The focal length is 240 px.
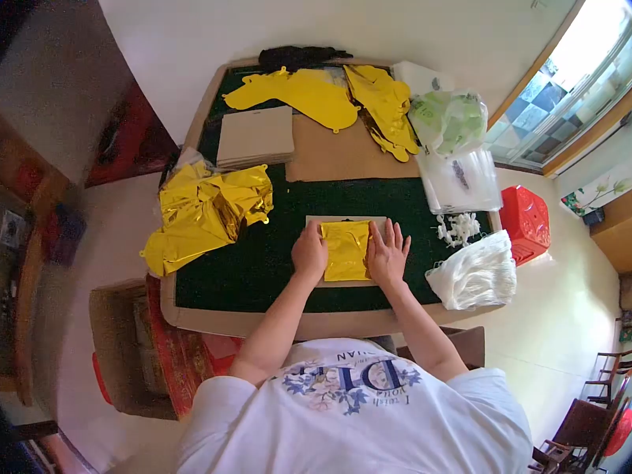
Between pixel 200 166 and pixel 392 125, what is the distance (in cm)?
56.4

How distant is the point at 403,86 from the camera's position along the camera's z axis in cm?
69.7

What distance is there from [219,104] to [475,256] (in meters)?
0.886

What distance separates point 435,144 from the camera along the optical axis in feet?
1.877

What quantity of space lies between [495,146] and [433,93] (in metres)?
1.444

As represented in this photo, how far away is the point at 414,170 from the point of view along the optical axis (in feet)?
2.034

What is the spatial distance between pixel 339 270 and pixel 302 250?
103 mm

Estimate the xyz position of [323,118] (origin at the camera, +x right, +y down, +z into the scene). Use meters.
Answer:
(0.020, -0.344, 0.645)

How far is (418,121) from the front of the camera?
0.641 meters

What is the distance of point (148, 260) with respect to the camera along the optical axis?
485 mm

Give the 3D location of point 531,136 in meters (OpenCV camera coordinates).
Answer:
(1.776, -0.840, 1.280)

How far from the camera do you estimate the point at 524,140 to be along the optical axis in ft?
4.515

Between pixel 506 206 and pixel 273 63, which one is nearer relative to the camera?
pixel 273 63

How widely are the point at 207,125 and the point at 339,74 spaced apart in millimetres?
482

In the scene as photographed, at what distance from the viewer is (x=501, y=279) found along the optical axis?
503mm

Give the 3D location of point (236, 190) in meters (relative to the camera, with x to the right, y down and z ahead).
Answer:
(-0.186, -0.108, 0.542)

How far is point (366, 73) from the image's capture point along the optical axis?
72.4 centimetres

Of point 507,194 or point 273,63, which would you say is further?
point 507,194

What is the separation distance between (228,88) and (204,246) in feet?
1.907

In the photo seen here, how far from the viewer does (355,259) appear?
1.741 ft
